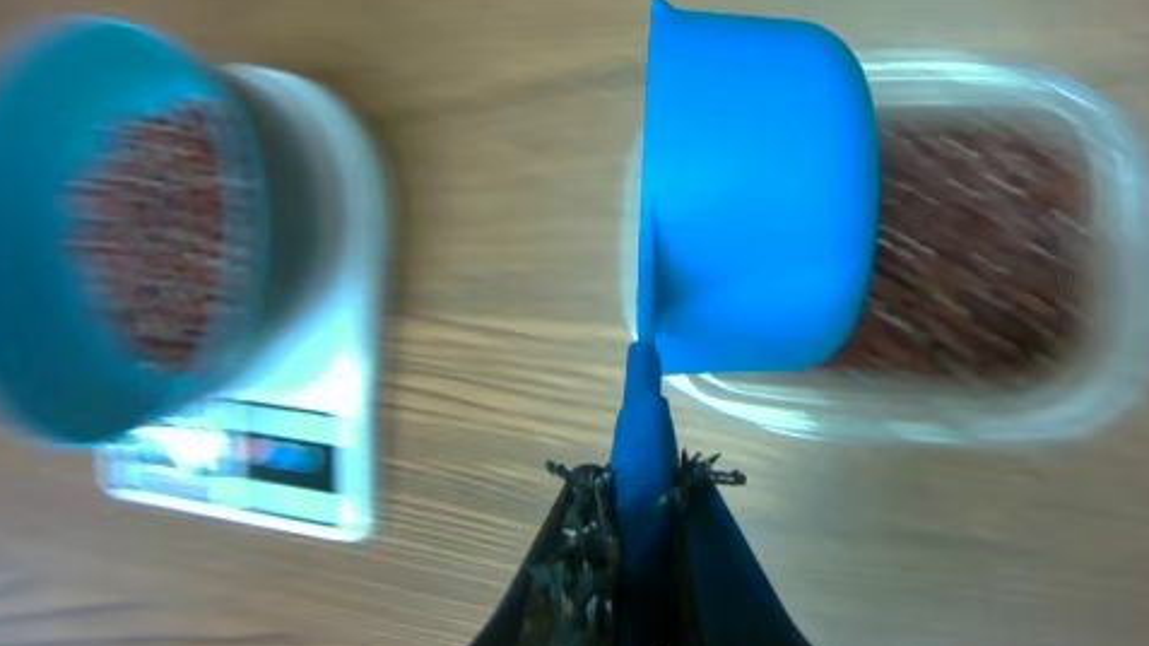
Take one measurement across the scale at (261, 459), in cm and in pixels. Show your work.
True size ≈ 21.8 cm
Edges: (229, 518), (315, 83)
Size in the image = sqrt((315 - 229)^2 + (518 - 83)^2) = 443 px
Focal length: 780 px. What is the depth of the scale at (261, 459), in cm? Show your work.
Distance from the camera = focal length * true size / size in the image = 780 * 21.8 / 443 = 38.4 cm
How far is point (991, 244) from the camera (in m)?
0.295
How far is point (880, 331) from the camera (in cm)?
30.7
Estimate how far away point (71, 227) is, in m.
0.361
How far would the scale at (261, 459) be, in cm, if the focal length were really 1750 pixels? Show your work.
Distance from the camera = focal length * true size / size in the image = 1750 * 21.8 / 443 = 86.1 cm
